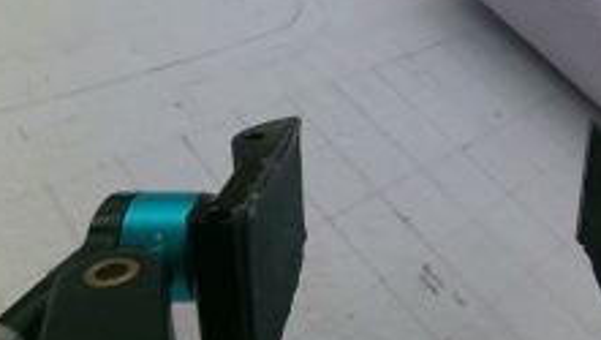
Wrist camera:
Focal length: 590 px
Q: Estimate the camera's range to the surface at 101,42.
[a] 2.7 inches
[b] 1.5 inches
[c] 4.7 inches
[d] 8.3 inches
A: [d]
Q: How far apart, point to point, are the surface at 553,333 and the surface at 512,4?
[a] 2.5 inches
[b] 3.6 inches
[c] 8.0 inches
[d] 5.4 inches
A: [d]
Q: Determine whether the surface at 553,333 is located at a distance greater than 9.6 inches from the camera.
[a] Yes
[b] No
A: [b]
Q: What's the range from the camera to the surface at 512,4?
[a] 9.1 inches
[b] 15.7 inches
A: [a]
Q: What is the Euclidean distance between the surface at 150,44 and the surface at 577,110?
[a] 9.4 inches
[b] 6.6 inches
[c] 19.5 inches
[d] 13.6 inches
A: [b]
Q: Report the depth value at the surface at 224,286.
[a] 3.0 inches
[b] 1.8 inches
A: [a]
Q: From the camera, how far is the surface at 150,44?
[a] 12.5 inches
[b] 18.7 inches
[c] 8.4 inches
[d] 27.8 inches
A: [c]
Q: Depth to the surface at 545,325, please.
[a] 6.2 inches
[b] 11.6 inches
[c] 39.6 inches
[d] 21.4 inches
A: [a]
